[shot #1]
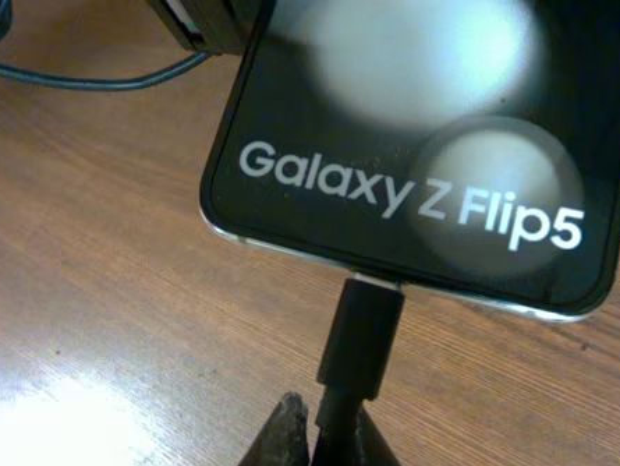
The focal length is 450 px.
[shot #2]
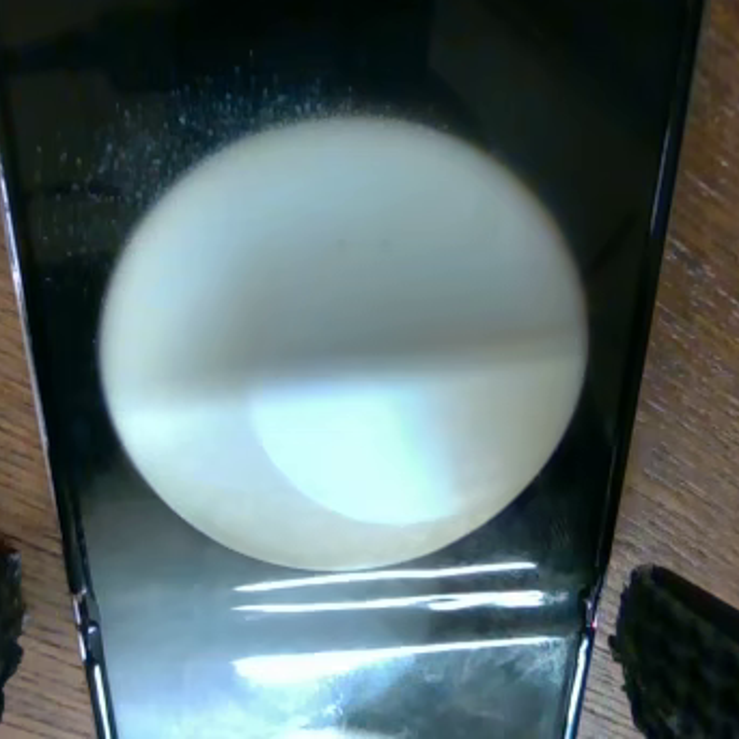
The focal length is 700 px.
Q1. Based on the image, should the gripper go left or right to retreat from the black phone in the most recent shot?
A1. Right

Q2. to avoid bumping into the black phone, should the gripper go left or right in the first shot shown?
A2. Left

